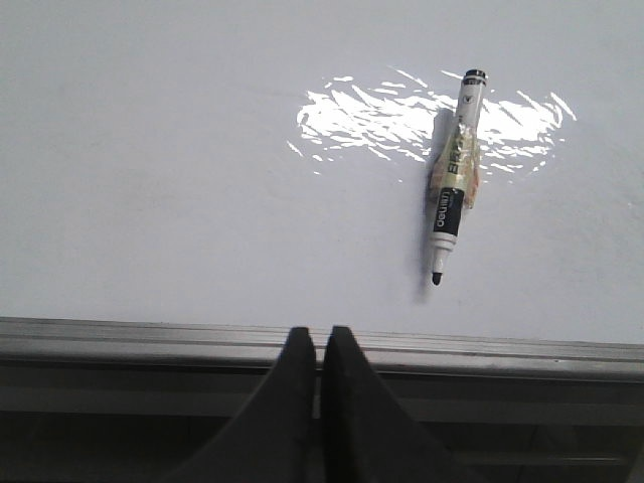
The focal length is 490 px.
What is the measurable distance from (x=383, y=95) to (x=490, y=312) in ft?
0.507

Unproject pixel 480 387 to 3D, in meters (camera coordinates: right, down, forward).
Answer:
(0.094, 0.099, 0.298)

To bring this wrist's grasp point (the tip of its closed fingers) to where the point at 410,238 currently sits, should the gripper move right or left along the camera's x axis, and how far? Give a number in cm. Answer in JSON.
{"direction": "right", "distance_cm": 5.4}

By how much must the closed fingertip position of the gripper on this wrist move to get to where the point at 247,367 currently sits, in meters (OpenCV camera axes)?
(-0.041, 0.047, 0.154)

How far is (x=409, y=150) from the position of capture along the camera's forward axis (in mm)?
322

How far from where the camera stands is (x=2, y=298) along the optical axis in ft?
0.867

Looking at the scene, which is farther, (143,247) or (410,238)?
(410,238)

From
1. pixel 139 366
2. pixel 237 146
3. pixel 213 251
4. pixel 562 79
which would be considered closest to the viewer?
pixel 139 366

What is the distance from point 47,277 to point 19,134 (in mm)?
87

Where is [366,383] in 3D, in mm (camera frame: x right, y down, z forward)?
(8, 28, 87)

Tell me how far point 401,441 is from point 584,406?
314 millimetres

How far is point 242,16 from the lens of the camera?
332mm

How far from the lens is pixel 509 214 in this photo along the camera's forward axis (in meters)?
0.320

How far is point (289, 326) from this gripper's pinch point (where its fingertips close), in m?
0.168

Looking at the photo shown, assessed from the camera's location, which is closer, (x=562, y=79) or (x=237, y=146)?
(x=237, y=146)

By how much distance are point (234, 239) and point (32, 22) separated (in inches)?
7.36

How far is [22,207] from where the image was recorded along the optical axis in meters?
0.278

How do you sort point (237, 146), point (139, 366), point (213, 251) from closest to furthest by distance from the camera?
point (139, 366) < point (213, 251) < point (237, 146)

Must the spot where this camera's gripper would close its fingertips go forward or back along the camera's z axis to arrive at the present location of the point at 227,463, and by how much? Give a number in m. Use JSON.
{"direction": "back", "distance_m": 0.052}

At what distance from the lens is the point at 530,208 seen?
32.4cm

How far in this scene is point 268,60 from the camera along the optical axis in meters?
0.326

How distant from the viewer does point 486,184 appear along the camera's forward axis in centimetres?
32.3

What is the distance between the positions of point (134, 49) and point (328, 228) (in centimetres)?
16.7

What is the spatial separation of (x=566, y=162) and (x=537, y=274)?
0.269 feet

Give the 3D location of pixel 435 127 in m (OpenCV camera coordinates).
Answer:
(0.075, -0.062, 0.330)

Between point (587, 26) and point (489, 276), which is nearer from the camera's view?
point (489, 276)

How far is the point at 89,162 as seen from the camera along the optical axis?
0.290m
